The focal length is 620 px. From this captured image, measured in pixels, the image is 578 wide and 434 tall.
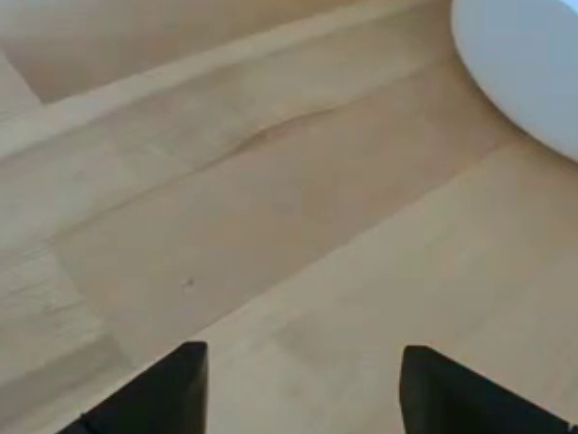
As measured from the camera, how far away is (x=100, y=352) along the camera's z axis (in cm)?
15.4

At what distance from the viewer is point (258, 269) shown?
7.23 inches

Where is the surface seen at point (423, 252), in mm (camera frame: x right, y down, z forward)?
(44, 12, 208)

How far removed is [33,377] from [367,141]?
140 mm

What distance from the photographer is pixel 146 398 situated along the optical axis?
0.08 meters

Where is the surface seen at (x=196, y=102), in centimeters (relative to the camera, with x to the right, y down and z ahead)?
(-3.2, -3.9, 21.6)

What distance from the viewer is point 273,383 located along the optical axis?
0.539 ft

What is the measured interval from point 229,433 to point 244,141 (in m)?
0.10

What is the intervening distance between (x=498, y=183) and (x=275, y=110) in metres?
0.09

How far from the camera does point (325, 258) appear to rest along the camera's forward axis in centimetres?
19.4

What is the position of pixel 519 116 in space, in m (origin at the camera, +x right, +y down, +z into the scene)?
(0.088, -0.038, 0.249)

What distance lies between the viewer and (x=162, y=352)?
159mm

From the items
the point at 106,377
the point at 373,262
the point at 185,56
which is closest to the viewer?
the point at 106,377

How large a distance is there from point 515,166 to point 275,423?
0.15 meters

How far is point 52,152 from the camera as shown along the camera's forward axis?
0.18 m

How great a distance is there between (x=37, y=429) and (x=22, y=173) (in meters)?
0.08

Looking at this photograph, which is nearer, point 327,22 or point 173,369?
point 173,369

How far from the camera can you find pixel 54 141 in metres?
0.19

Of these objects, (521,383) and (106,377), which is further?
(521,383)

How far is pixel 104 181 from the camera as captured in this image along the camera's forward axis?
0.606ft

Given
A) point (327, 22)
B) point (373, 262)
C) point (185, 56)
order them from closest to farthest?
point (373, 262) → point (185, 56) → point (327, 22)

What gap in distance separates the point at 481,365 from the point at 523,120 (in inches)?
4.21

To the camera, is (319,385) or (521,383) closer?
(319,385)
